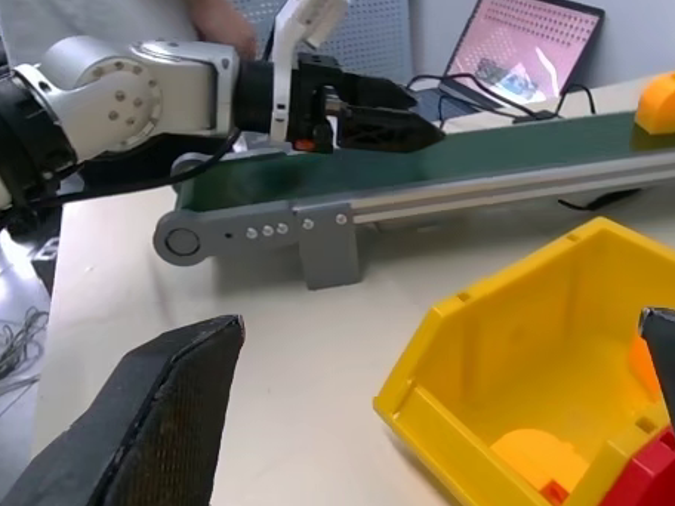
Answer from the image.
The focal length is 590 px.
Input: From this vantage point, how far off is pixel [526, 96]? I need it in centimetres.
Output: 100.1 centimetres.
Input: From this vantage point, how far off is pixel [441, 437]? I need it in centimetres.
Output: 26.6 centimetres.
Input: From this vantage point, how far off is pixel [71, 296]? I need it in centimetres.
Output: 47.3 centimetres.
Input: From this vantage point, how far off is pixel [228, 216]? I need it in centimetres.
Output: 40.5 centimetres.
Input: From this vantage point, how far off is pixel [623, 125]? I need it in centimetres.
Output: 47.8 centimetres.
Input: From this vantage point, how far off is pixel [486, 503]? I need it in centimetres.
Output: 24.1 centimetres.
